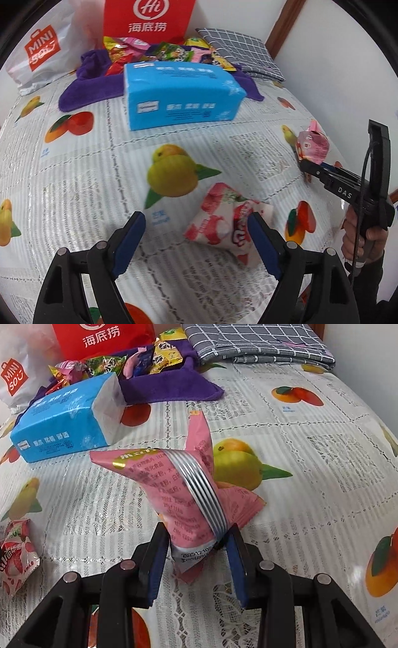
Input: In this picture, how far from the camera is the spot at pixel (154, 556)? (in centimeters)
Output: 8.3
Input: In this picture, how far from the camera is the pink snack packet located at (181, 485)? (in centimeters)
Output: 8.1
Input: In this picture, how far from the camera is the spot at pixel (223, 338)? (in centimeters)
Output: 30.3
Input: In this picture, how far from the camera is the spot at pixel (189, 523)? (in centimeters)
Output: 8.8
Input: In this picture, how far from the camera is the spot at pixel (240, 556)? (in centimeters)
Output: 8.2
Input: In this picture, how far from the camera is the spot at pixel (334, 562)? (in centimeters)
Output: 10.8
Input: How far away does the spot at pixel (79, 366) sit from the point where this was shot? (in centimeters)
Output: 26.7
